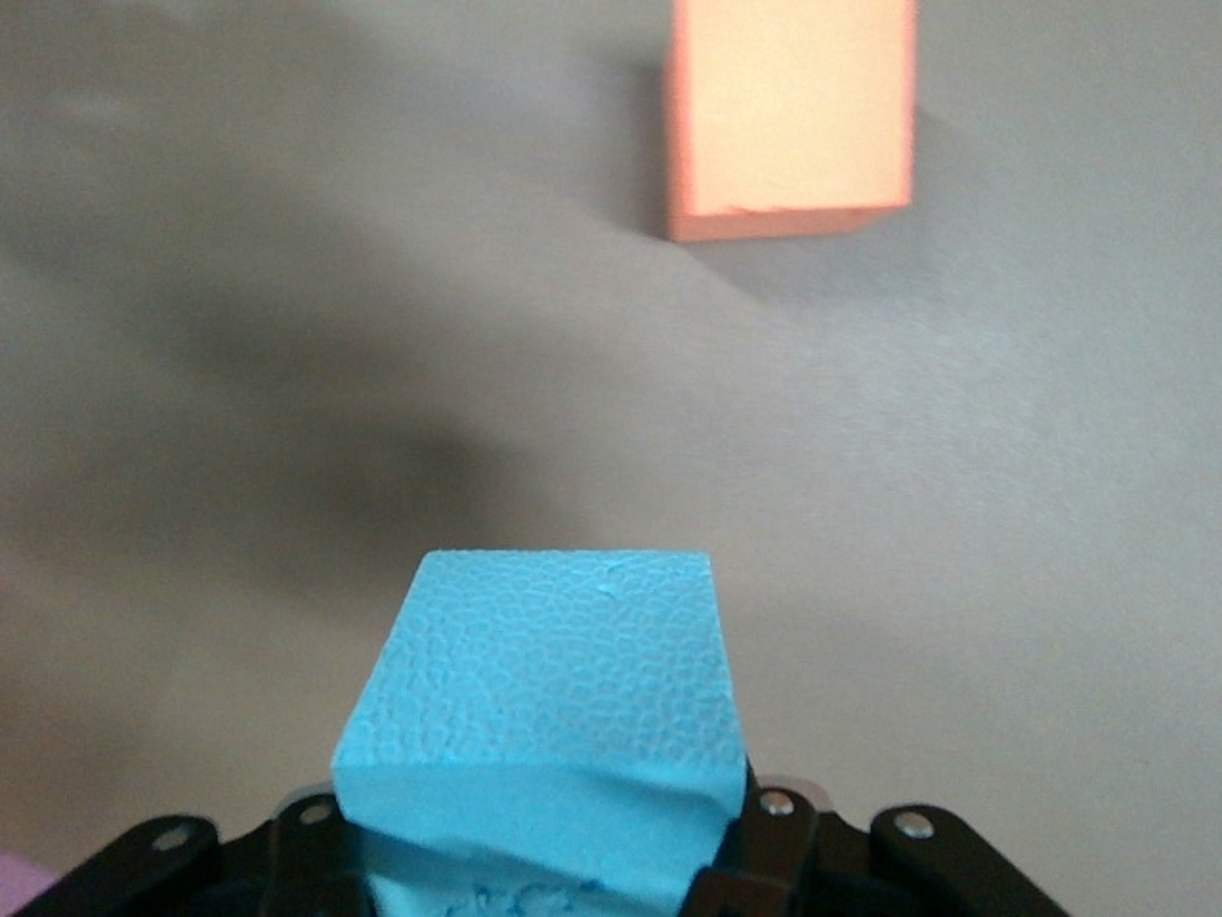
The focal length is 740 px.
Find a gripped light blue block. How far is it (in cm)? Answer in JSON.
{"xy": [541, 759], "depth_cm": 10.6}
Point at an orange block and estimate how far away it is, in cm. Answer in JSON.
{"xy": [791, 100], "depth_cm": 20.3}
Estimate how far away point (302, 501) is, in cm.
28.2
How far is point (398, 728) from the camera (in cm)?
11.1
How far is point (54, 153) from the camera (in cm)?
26.5
